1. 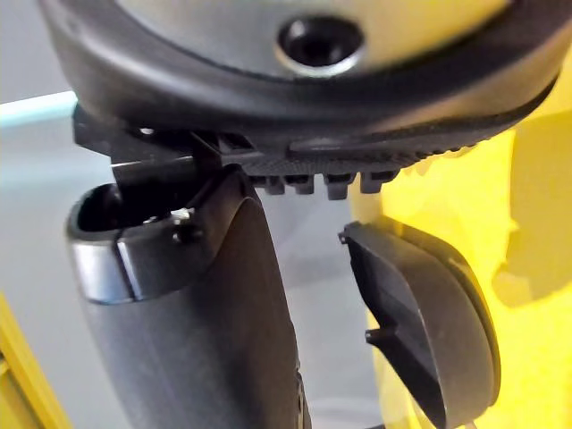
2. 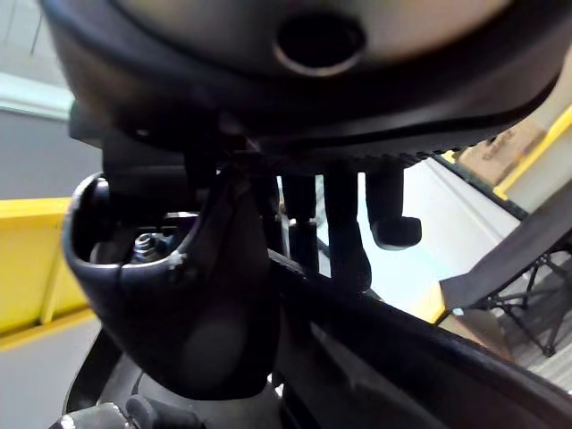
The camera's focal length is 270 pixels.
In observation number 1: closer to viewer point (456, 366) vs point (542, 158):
point (542, 158)
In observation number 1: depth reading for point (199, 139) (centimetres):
6.2
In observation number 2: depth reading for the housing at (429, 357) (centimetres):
5.5
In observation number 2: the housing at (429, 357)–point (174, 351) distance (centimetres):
5.6
